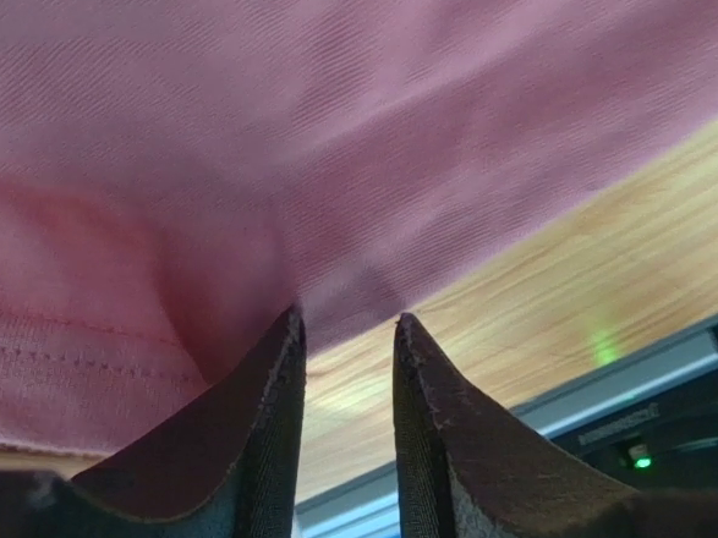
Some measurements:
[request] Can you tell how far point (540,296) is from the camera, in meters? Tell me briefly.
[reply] The estimated depth of point (540,296) from the camera is 0.202 m.
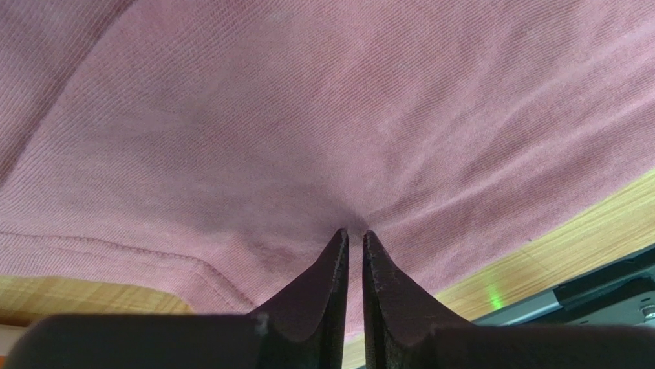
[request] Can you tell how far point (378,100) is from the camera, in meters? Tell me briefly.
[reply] The estimated depth of point (378,100) from the camera is 0.100 m.
